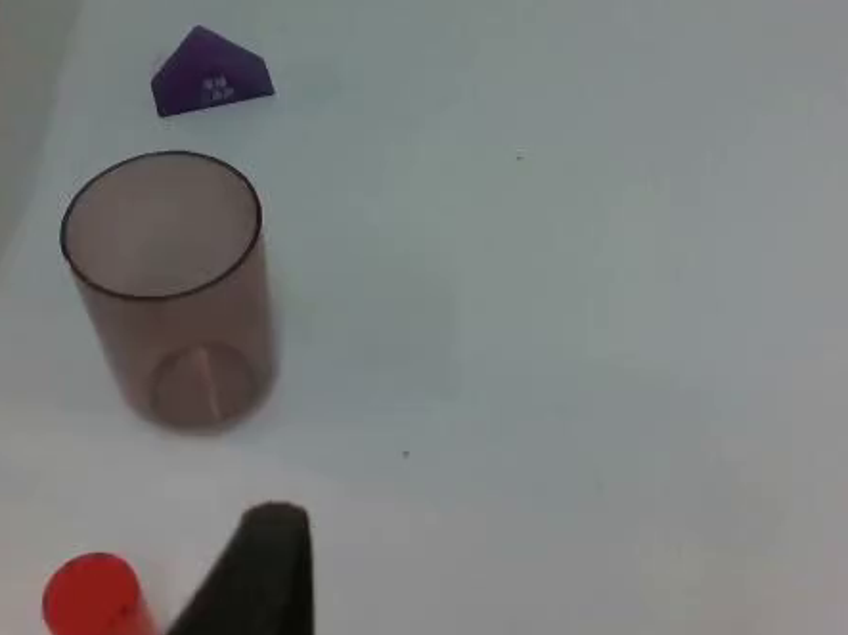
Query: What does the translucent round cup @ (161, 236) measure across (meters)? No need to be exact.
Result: ~0.06 meters
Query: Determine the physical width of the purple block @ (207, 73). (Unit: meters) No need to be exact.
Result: ~0.04 meters
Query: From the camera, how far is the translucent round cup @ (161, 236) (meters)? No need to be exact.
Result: ~0.45 meters
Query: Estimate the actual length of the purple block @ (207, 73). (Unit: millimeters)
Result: ~54 millimeters
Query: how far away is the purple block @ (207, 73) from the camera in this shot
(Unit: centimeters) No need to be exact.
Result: ~58 centimeters
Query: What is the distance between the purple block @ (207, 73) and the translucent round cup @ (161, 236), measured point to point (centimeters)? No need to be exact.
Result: ~15 centimeters
